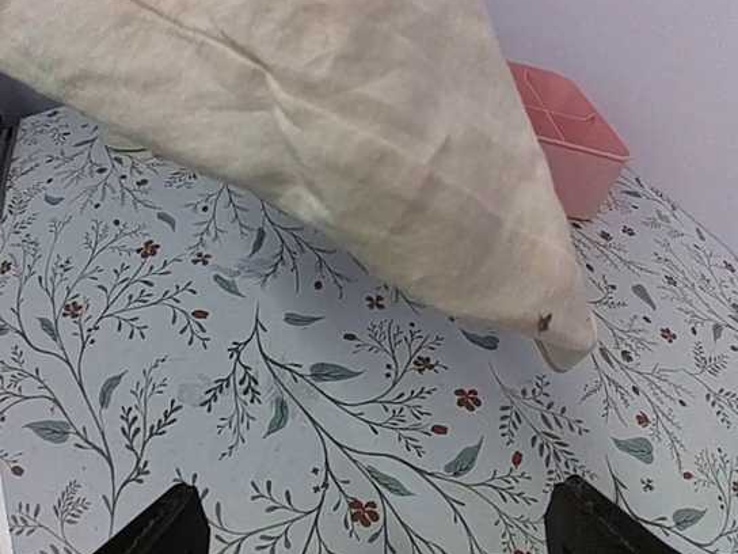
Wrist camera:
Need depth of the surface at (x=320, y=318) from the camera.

About 30.3 centimetres

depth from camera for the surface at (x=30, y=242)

About 31.5 centimetres

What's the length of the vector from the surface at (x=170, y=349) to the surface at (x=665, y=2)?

About 62.9 centimetres

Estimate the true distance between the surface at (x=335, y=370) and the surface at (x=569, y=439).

About 15.2 centimetres

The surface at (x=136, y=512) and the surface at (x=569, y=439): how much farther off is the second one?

About 6.2 centimetres

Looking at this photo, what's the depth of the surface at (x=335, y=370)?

About 27.5 centimetres

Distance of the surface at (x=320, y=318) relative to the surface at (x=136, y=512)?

About 16.7 centimetres

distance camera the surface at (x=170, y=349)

About 26.8 centimetres

